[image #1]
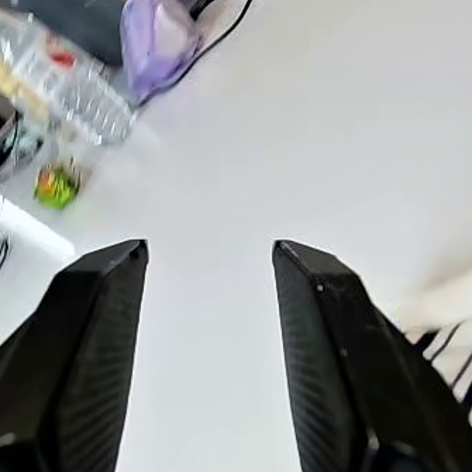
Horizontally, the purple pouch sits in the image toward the left.
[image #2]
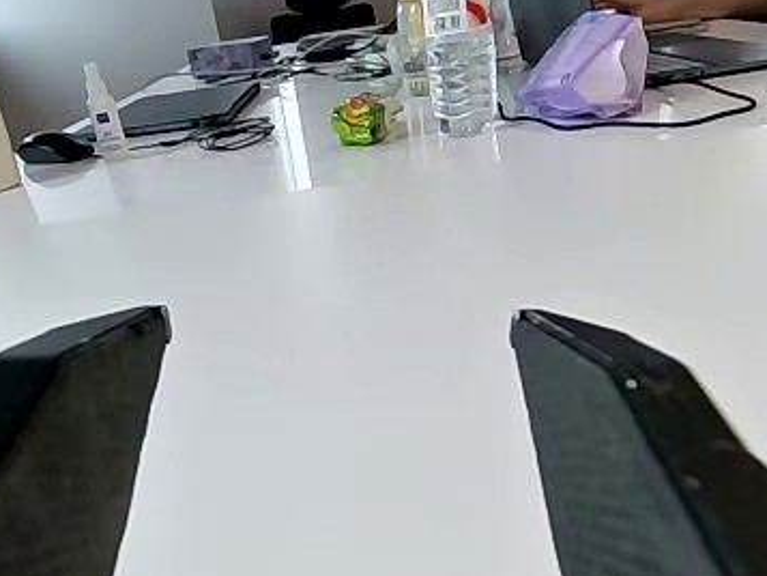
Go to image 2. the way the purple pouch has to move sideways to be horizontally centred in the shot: left.
